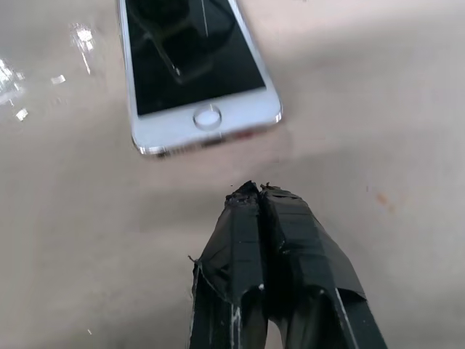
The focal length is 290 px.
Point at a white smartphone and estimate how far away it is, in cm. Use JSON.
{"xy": [200, 102], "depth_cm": 12.4}
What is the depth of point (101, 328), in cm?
9.4
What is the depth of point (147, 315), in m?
0.095
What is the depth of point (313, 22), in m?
0.151
